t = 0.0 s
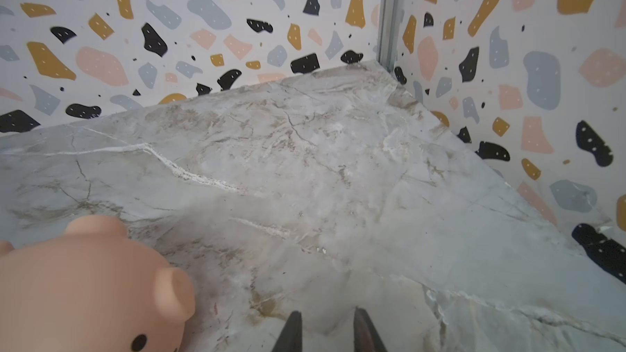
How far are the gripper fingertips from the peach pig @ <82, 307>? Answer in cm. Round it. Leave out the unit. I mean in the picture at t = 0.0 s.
11
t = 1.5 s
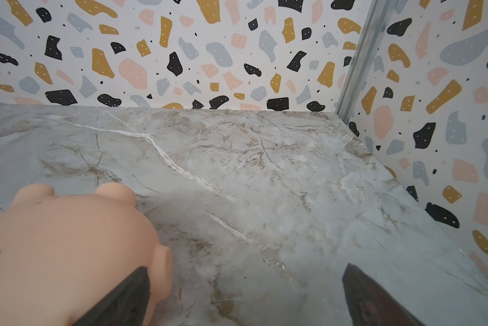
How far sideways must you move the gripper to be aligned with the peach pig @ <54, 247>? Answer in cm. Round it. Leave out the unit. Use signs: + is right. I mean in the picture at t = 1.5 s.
-10
